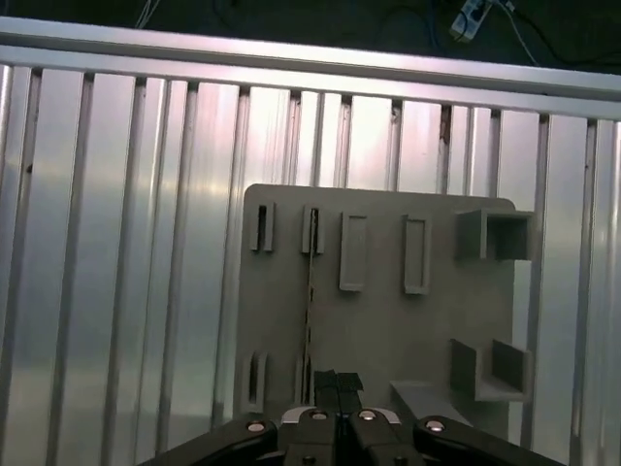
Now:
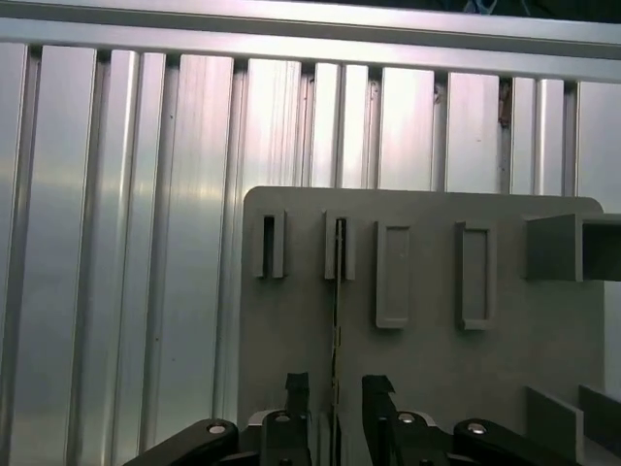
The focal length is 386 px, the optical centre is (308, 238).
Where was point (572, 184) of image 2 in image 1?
[495, 188]
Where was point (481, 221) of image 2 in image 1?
[420, 214]
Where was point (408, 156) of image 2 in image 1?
[370, 164]
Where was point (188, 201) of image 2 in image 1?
[202, 193]
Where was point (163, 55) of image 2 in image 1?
[185, 83]
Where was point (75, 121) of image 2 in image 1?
[118, 131]
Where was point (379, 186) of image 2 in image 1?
[347, 186]
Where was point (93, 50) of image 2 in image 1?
[133, 78]
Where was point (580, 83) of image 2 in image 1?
[503, 111]
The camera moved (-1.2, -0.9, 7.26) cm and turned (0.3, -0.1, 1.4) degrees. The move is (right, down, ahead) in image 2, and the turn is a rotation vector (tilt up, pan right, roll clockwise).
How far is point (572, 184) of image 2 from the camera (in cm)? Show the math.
In image 1: (495, 188)
Lens distortion: small
With the camera's turn undone = (495, 188) rotated by (-0.3, 0.1, -1.4) degrees = (494, 185)
Parallax in x = 494 − 572 = -78 px
Pixels from centre = 494 − 308 = 186 px
Depth = (focal length × move right − pixels from centre × move ahead) ÷ parallax = (386 × (-1.2) − 186 × 7.26) ÷ (-78) = (-463.2 − 1350.36) ÷ (-78) = -1813.56 ÷ (-78) = 23.3 cm
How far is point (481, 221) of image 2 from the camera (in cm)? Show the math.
In image 1: (420, 214)
Lens distortion: small
With the camera's turn undone = (420, 214) rotated by (-0.3, 0.1, -1.4) degrees = (420, 213)
Parallax in x = 420 − 481 = -61 px
Pixels from centre = 420 − 308 = 112 px
Depth = (focal length × move right − pixels from centre × move ahead) ÷ parallax = (386 × (-1.2) − 112 × 7.26) ÷ (-61) = (-463.2 − 813.12) ÷ (-61) = -1276.32 ÷ (-61) = 20.9 cm
